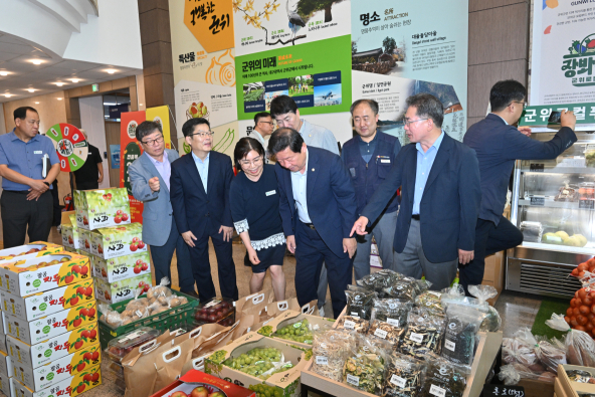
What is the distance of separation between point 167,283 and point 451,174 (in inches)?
92.7

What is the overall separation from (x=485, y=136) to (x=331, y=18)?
298cm

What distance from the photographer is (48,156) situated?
376 centimetres

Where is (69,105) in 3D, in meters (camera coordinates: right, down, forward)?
(-5.46, -2.24, 8.73)

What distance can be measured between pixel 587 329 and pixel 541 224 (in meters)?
1.64

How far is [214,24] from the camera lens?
5990mm

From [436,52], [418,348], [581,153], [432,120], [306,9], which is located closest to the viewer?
[418,348]

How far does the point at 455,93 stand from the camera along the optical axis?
13.2 ft

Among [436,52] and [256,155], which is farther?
[436,52]

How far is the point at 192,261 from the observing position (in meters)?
3.16

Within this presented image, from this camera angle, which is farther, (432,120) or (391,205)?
(391,205)

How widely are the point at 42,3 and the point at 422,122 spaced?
5382 mm

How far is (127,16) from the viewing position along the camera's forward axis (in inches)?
257

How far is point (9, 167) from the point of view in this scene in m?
3.55

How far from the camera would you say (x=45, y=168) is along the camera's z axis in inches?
146

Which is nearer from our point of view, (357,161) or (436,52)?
(357,161)

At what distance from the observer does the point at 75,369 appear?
225cm

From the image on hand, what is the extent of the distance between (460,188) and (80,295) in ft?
7.80

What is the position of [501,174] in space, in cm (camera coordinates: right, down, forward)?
(152, -18, 277)

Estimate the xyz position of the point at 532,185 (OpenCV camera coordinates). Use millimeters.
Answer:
(2343, -131, 3719)

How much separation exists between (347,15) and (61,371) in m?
4.68

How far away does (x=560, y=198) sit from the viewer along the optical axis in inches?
140

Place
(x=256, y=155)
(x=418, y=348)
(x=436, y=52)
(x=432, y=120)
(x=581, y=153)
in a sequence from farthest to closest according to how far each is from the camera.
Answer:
(x=436, y=52) → (x=581, y=153) → (x=256, y=155) → (x=432, y=120) → (x=418, y=348)
